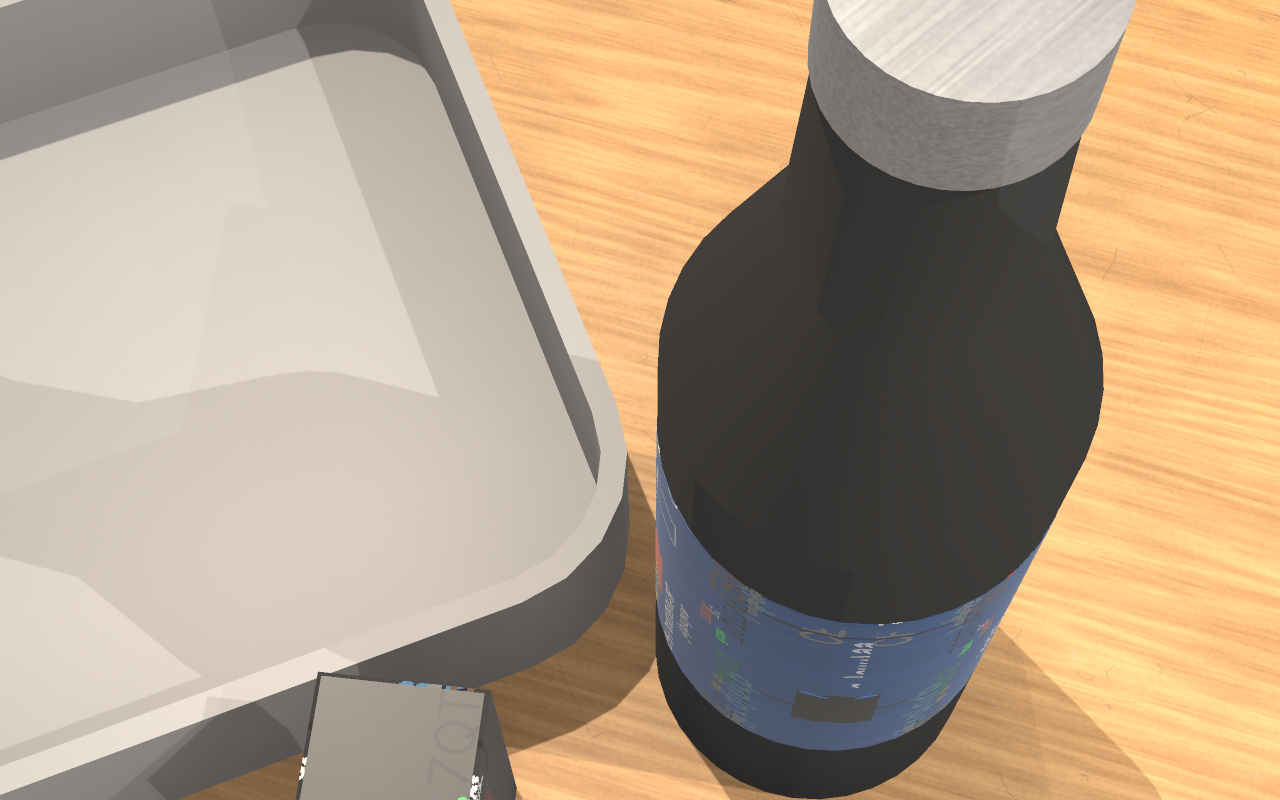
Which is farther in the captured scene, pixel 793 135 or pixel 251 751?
pixel 793 135

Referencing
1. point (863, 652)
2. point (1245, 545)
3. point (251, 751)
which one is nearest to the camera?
point (863, 652)

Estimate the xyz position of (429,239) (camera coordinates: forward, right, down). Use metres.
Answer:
(0.445, -0.044, -0.034)

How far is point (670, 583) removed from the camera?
0.339 meters

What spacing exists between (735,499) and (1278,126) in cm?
23.2

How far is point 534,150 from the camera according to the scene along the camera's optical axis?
0.456 metres

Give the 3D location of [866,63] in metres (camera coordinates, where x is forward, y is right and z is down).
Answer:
(0.197, 0.021, -0.031)

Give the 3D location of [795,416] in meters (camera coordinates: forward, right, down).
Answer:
(0.258, 0.019, 0.002)

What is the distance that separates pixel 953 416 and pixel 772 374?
0.073 ft

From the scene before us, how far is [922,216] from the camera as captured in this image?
0.712 feet

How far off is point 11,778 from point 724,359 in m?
0.167

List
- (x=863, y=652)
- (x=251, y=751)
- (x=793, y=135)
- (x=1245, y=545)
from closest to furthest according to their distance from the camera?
1. (x=863, y=652)
2. (x=251, y=751)
3. (x=1245, y=545)
4. (x=793, y=135)

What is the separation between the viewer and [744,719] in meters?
0.361

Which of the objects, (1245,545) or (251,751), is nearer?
(251,751)

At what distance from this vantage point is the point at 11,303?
43.9cm

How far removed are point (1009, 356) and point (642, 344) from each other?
193mm

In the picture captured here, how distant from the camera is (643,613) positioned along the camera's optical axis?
41.6 cm

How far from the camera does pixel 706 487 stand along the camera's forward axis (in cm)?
27.9

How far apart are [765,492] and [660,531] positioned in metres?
0.062

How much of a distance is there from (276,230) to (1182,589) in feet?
0.652

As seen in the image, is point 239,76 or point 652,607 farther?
point 239,76

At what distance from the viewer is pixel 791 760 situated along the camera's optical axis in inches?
14.77

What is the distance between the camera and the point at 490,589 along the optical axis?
37.5 cm
